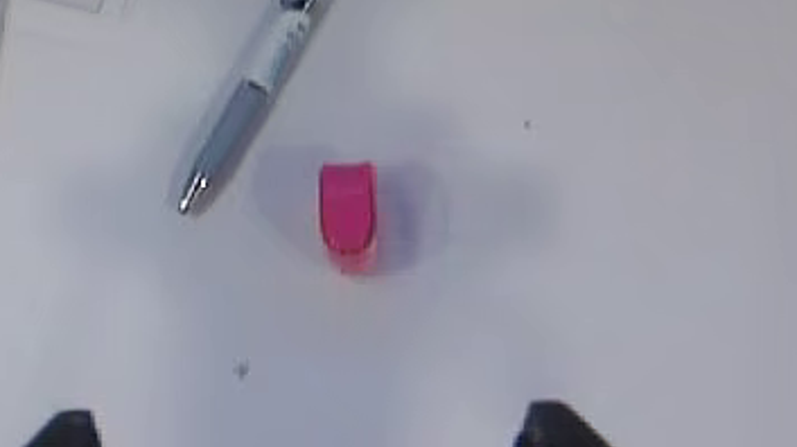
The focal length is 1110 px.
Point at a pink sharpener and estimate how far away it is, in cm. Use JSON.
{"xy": [346, 186], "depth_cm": 37.3}
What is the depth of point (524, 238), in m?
0.398
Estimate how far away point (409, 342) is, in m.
0.394
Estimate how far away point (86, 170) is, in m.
0.419
